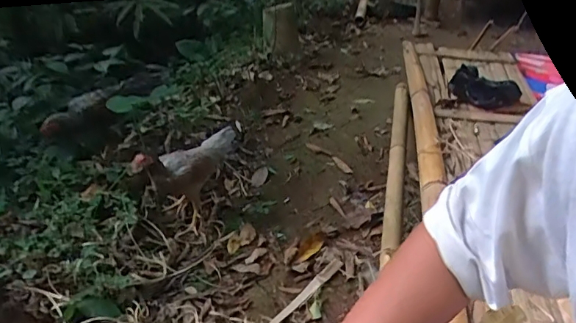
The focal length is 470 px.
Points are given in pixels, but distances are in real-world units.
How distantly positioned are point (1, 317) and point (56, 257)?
681 mm

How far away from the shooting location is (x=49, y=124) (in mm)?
1919

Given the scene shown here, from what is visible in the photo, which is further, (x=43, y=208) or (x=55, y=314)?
(x=43, y=208)

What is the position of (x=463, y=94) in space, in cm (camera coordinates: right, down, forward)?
(54.4, -20.8, 145.4)

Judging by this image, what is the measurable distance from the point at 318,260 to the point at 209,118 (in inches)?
42.07

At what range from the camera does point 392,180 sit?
4.398 feet

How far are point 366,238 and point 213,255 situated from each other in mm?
525

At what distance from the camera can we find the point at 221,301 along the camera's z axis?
54.19 inches

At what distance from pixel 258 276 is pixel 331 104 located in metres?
1.52

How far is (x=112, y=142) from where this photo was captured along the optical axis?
230.0 cm

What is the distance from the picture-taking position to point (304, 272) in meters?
1.48

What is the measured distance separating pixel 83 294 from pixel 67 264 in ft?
0.44

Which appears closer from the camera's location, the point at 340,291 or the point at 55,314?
the point at 55,314

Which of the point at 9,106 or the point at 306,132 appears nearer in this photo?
the point at 9,106

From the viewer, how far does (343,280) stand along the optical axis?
4.806 ft

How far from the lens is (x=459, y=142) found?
1214 mm

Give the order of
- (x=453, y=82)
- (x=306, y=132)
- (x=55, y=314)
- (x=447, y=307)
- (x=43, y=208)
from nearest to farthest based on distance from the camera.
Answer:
(x=447, y=307) → (x=55, y=314) → (x=453, y=82) → (x=43, y=208) → (x=306, y=132)

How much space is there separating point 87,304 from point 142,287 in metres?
0.23

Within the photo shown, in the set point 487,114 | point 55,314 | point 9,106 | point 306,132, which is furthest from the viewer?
point 306,132

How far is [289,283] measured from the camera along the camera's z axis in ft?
4.74

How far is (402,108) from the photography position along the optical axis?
1.78 meters

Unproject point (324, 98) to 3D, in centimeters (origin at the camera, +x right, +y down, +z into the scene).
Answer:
(22.2, -38.4, 287.8)

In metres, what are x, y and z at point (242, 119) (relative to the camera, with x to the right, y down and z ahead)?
(-0.247, -0.228, 2.536)
